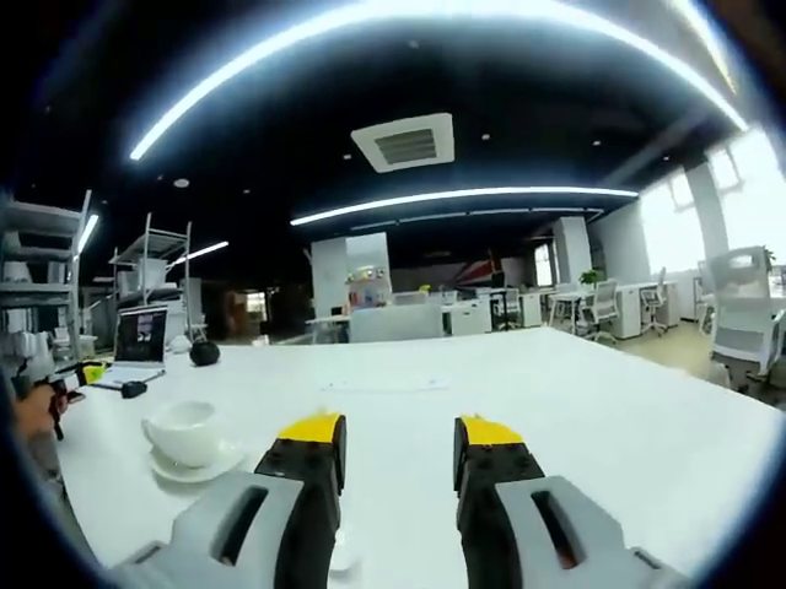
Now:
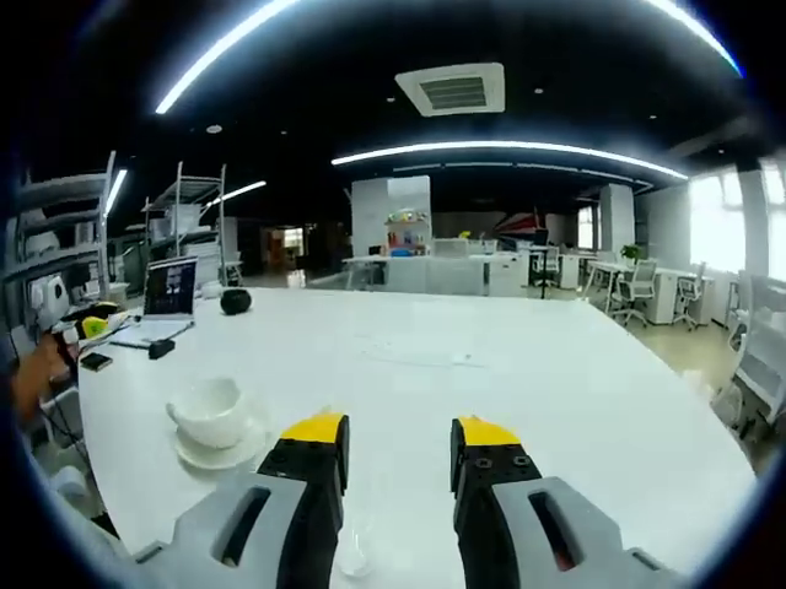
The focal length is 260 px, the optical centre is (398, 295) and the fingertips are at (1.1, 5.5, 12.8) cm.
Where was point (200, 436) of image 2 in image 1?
[175, 450]
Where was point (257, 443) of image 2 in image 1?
[231, 463]
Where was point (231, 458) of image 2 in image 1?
[206, 475]
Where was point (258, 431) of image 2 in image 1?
[232, 453]
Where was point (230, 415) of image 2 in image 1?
[205, 429]
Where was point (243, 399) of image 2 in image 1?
[217, 419]
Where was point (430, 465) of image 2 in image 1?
[410, 476]
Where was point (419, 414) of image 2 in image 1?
[394, 434]
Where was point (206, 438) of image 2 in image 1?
[181, 453]
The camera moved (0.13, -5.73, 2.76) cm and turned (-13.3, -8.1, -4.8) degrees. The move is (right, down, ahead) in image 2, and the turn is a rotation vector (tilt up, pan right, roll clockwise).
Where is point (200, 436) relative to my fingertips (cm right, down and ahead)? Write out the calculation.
Same point in image 1: (175, 450)
Lens distortion: large, but it mostly cancels out here
Without the rotation = (175, 450) rotated by (13.3, 8.1, 4.8) degrees = (240, 353)
Disparity in y = 353 - 436 = -83 px
Pixels from centre = 353 - 295 = 58 px
Depth = (focal length * move down - pixels from centre * move ahead) / disparity = (260 * (-5.73) - 58 * 2.76) / (-83) = (-1489.8 - 160.08) / (-83) = -1649.88 / (-83) = 19.9 cm
Right of the camera ≈ -22.7 cm
Down from the camera ≈ 16.1 cm
Offset = (right, down, depth) - fingertips = (-22.7, 16.1, 19.9) - (1.1, 5.5, 12.8) = (-23.8, 10.6, 7.1) cm
Between the fingers? no
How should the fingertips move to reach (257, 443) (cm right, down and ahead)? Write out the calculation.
Same point in image 1: (231, 463)
Lens distortion: large, but it mostly cancels out here
Without the rotation = (231, 463) rotated by (13.3, 8.1, 4.8) degrees = (284, 369)
Disparity in y = 369 - 443 = -74 px
Pixels from centre = 369 - 295 = 74 px
Depth = (focal length * move down - pixels from centre * move ahead) / disparity = (260 * (-5.73) - 74 * 2.76) / (-74) = (-1489.8 - 204.24) / (-74) = -1694.04 / (-74) = 22.9 cm
Right of the camera ≈ -16.2 cm
Down from the camera ≈ 16.9 cm
Offset = (right, down, depth) - fingertips = (-16.2, 16.9, 22.9) - (1.1, 5.5, 12.8) = (-17.3, 11.4, 10.1) cm
Between the fingers? no
